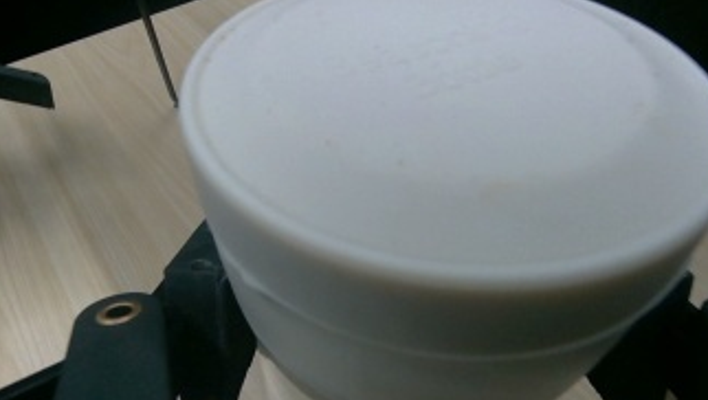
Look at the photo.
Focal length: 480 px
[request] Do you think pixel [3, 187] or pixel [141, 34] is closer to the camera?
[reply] Pixel [3, 187].
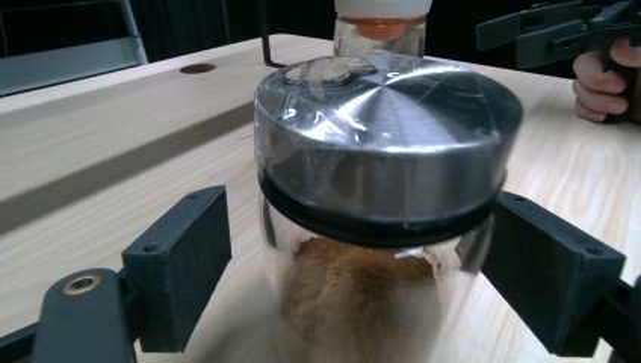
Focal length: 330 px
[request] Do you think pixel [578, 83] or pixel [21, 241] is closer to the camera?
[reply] Pixel [21, 241].
